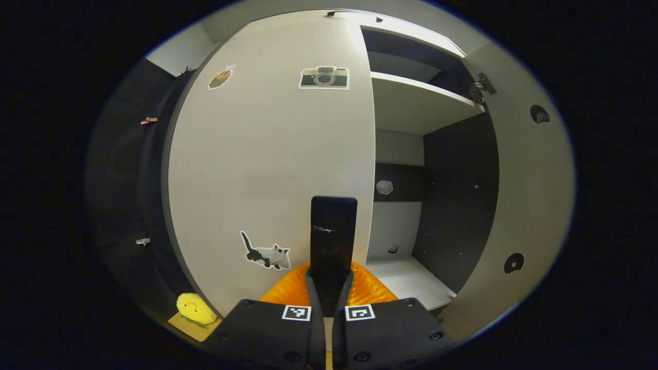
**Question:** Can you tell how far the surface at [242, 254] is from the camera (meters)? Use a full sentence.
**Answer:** The surface at [242, 254] has a depth from the camera of 0.148 m.

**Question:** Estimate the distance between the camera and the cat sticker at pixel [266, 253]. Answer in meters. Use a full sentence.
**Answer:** The cat sticker at pixel [266, 253] appears at a camera distance of 0.148 m.

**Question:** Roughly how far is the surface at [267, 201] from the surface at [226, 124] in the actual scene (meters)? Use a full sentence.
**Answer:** The surface at [267, 201] and the surface at [226, 124] sit about 0.104 m from each other.

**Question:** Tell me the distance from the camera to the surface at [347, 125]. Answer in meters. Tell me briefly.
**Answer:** The surface at [347, 125] sits 0.140 m from the camera.

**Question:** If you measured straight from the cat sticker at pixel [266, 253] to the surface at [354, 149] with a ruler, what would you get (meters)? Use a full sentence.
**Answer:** As the crow flies, the cat sticker at pixel [266, 253] to the surface at [354, 149] is 0.145 m.

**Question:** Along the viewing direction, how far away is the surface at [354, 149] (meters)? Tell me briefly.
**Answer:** The depth of the surface at [354, 149] is 0.141 m.

